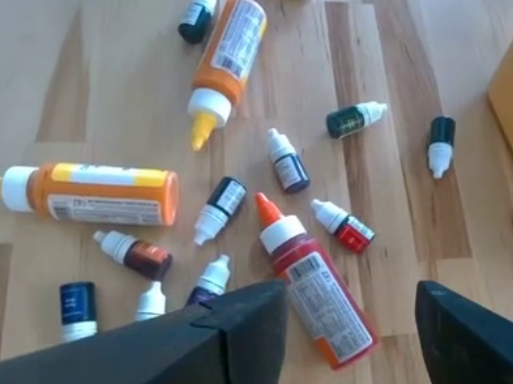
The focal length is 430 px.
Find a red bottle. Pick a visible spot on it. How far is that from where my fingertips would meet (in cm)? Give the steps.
Where the fingertips would meet: at (357, 297), depth ≈ 10.9 cm
Red bottle: at (312, 282), depth ≈ 25.5 cm
Ahead = object depth − fingertip depth = 25.5 − 10.9 = 14.6 cm
Right of the fingertips ≈ -1.3 cm
Down from the fingertips ≈ 1.6 cm
Straight-line distance = √(ahead² + right² + down²) = √(14.6² + (-1.3)² + 1.6²) = 14.7 cm
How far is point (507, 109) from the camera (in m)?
0.338
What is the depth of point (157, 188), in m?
0.254
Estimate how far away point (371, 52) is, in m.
0.354
